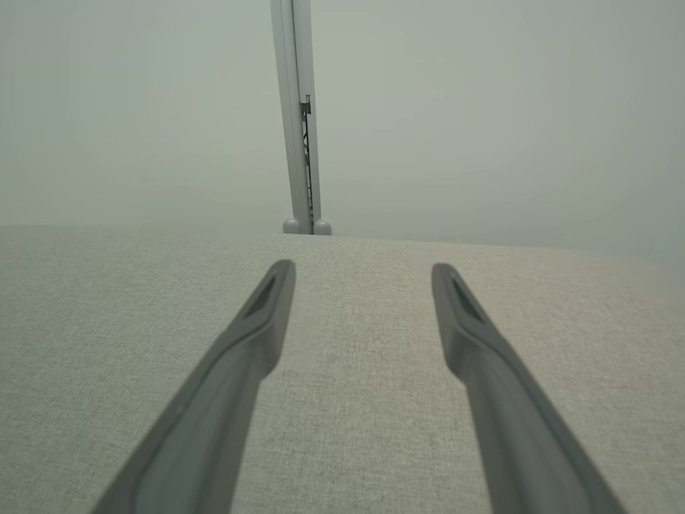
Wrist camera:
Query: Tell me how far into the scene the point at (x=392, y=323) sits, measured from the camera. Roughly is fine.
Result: 12 inches
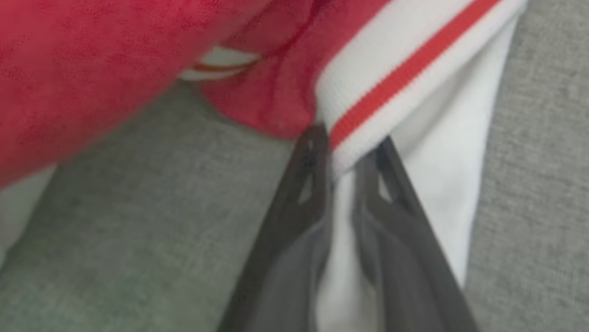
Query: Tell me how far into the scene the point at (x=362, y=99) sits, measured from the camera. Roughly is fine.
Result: 4 inches
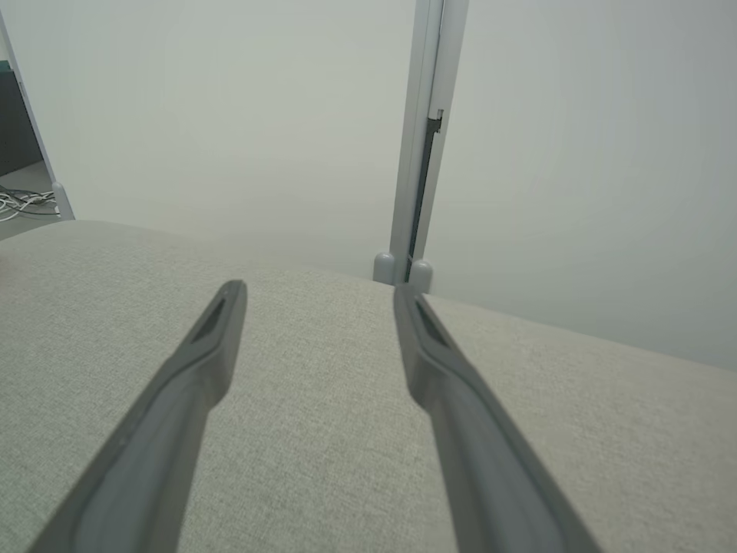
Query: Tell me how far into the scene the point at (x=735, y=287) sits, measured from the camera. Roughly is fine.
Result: 22 inches
